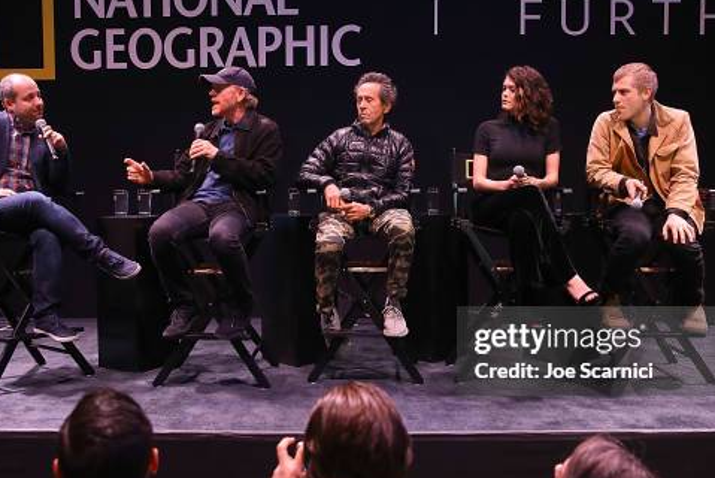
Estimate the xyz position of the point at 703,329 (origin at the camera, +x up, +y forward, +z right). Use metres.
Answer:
(-0.43, 4.06, 1.64)

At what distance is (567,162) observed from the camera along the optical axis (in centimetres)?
619

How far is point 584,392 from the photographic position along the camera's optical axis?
3991 millimetres

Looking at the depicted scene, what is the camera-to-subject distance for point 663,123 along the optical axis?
422 cm

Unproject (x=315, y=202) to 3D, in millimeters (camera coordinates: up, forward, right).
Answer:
(269, 6386, -307)

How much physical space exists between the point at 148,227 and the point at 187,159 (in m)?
0.44

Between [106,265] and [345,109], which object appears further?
[345,109]

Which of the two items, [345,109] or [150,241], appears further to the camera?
[345,109]

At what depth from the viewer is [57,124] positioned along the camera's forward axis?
629cm

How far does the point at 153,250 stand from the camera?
4223mm

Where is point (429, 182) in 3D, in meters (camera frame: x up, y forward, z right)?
(0.40, 6.23, 0.52)

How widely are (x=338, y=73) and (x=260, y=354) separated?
2249mm

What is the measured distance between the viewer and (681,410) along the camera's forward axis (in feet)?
11.9

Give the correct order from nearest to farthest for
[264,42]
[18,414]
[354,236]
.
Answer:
[18,414] < [354,236] < [264,42]

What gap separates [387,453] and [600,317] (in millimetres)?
2619

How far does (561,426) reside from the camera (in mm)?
3388

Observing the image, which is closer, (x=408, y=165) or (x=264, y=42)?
(x=408, y=165)

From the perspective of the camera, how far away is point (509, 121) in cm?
457

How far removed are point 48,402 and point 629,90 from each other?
3.07 metres

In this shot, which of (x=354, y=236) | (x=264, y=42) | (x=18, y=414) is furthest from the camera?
(x=264, y=42)

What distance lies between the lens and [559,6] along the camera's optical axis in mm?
6044

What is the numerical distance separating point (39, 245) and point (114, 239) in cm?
43

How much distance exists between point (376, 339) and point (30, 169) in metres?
2.29
